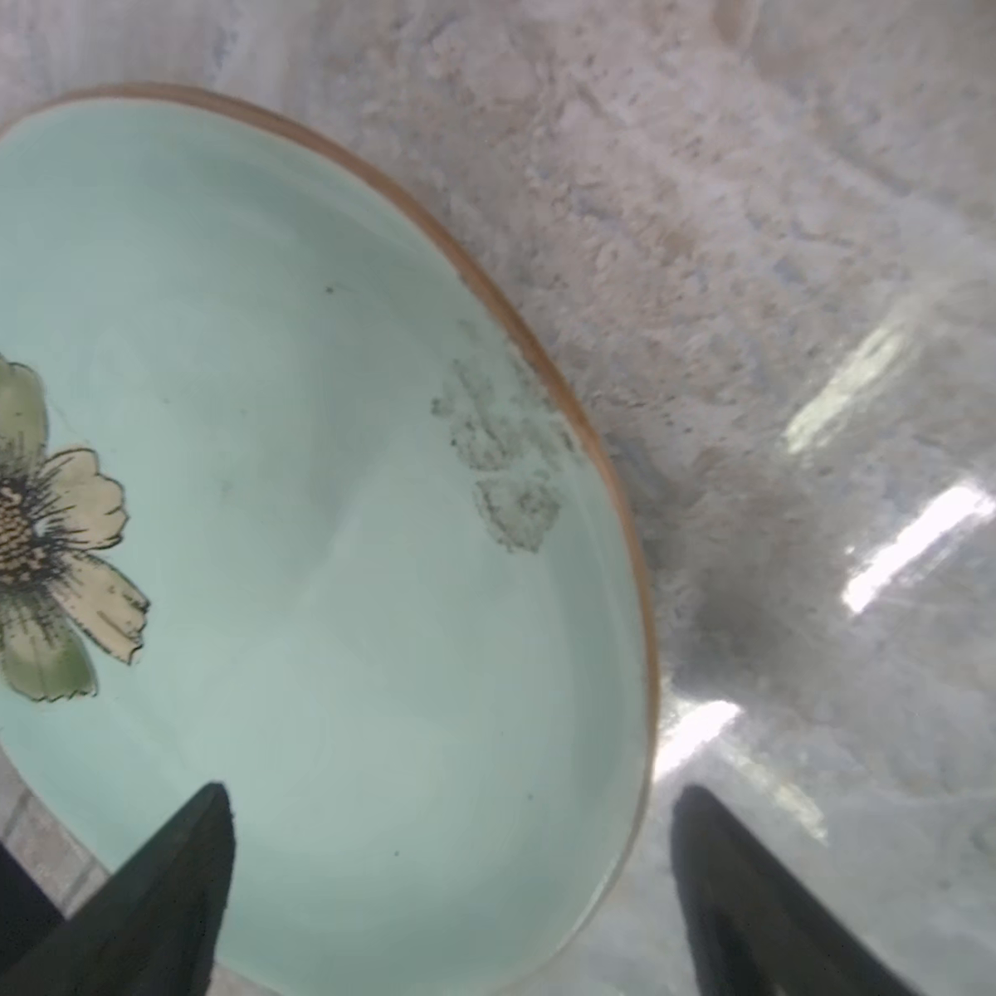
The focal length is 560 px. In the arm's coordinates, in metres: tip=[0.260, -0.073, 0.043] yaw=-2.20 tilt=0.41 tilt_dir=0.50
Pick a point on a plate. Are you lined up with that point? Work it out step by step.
Plate: pixel (266, 513)
Spot straight below the gripper: (486, 730)
Offset right in the picture ≈ -0.054 m
Offset up in the picture ≈ 0.036 m
Picture right, in the arm's axes = (cos(yaw), sin(yaw)) = (cos(-2.20), sin(-2.20)) = (-0.589, -0.808)
Picture up, in the arm's axes = (-sin(yaw), cos(yaw)) = (0.808, -0.589)
Move = offset right · picture right + offset up · picture up = -0.054 · (-0.589, -0.808) + 0.036 · (0.808, -0.589) = (0.061, 0.022) m
Target = tip + move = (0.260, -0.073) + (0.061, 0.022) = (0.321, -0.051) m
Length of the move = √(0.061² + 0.022²) = 0.065 m
Lined up (within 0.02 m)? 0.065 ≥ 0.02, so no
